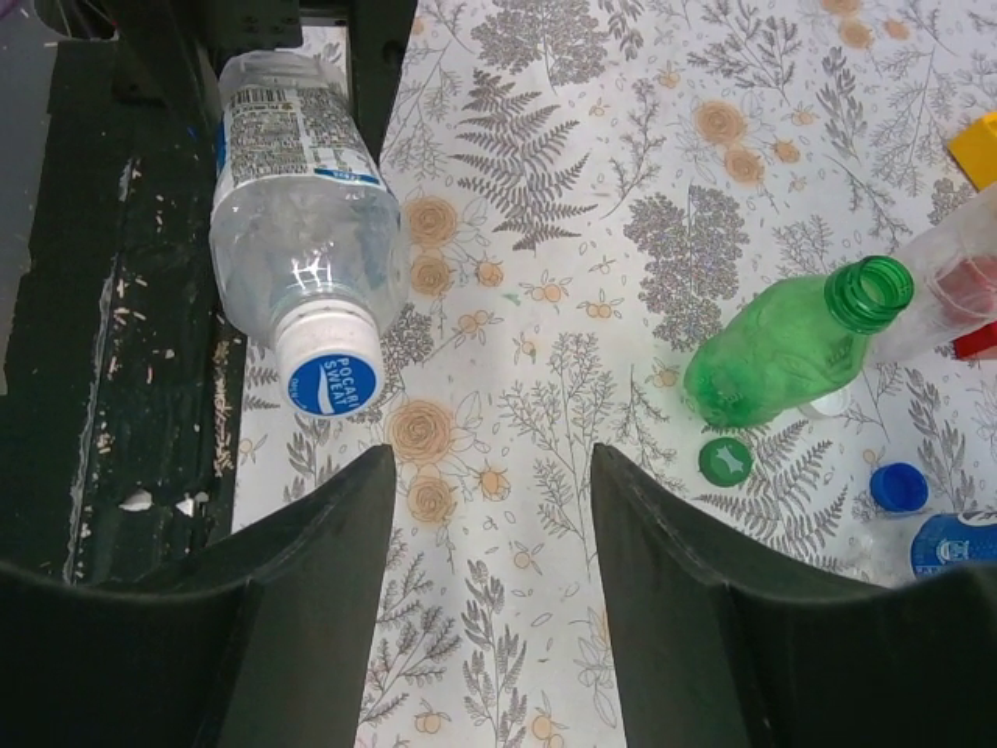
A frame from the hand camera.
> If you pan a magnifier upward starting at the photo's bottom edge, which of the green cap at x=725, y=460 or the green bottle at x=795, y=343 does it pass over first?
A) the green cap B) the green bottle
A
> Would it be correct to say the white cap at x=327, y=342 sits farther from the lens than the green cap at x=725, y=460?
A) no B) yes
A
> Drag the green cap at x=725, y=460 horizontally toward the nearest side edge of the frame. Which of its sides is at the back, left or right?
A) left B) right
A
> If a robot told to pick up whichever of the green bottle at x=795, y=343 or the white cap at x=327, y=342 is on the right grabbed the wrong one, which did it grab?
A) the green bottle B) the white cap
B
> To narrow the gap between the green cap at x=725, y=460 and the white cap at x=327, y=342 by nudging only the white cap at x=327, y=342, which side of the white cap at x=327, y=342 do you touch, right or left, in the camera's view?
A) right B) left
B
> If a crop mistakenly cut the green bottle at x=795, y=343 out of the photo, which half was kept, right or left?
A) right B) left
B
